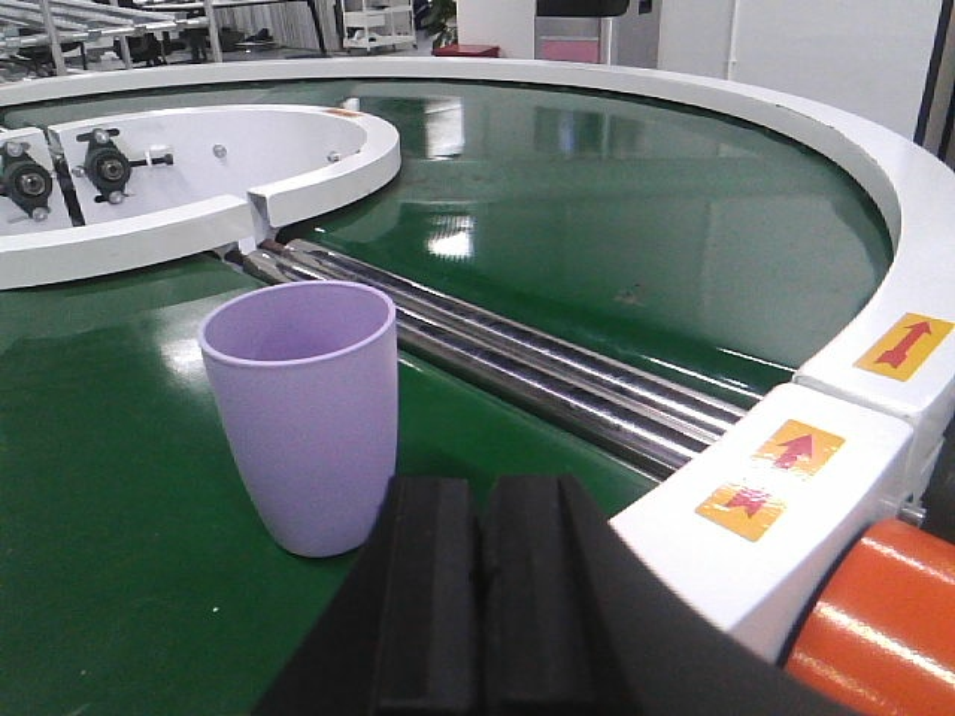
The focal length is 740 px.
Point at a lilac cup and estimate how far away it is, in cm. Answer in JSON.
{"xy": [303, 412], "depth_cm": 27.1}
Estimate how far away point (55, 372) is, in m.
0.475
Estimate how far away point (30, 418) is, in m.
0.425
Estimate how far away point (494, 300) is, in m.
0.549
